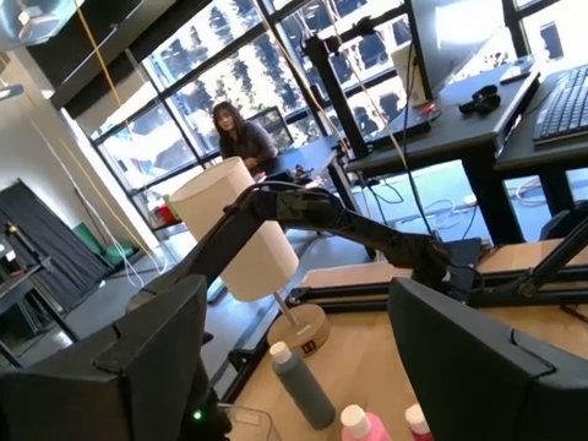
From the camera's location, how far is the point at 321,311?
2.855ft

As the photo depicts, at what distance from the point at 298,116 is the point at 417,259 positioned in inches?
127.07

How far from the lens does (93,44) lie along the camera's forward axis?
3803 mm

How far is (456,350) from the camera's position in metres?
0.077

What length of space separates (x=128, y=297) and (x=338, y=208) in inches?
162.93

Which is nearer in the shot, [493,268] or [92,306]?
[493,268]

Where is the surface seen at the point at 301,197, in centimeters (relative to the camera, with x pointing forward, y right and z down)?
(54.5, 1.0, -3.1)

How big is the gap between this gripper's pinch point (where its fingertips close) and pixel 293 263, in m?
0.681

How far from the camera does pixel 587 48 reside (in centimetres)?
285.1

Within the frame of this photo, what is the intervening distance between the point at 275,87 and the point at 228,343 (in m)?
2.354

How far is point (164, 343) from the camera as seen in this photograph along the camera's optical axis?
72mm

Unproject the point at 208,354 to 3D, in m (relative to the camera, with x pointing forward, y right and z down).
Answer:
(2.642, -0.581, 0.911)

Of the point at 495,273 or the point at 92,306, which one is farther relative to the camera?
the point at 92,306

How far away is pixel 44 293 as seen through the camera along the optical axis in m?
3.288

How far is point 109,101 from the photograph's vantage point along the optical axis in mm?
4609

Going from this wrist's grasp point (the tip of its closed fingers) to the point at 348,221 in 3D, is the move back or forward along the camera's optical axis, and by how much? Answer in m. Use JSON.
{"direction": "forward", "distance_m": 0.510}

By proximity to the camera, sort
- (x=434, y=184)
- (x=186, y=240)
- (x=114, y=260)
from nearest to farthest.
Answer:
(x=434, y=184)
(x=186, y=240)
(x=114, y=260)

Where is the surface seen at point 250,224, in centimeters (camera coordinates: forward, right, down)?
(51.5, -5.8, 0.6)

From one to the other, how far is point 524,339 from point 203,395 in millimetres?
433

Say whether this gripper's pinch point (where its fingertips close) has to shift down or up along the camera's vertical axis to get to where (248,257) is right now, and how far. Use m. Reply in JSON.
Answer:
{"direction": "down", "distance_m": 0.050}

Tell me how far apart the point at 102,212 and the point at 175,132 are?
1.733 m

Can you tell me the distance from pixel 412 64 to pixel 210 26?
2.880m

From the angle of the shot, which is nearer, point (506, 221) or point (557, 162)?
point (557, 162)

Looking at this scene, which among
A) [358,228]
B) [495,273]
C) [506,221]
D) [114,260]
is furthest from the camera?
[114,260]

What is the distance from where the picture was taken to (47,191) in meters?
4.884

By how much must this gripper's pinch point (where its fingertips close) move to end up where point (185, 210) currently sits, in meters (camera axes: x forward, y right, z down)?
(0.594, -0.197, -0.039)

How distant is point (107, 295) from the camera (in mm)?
4575
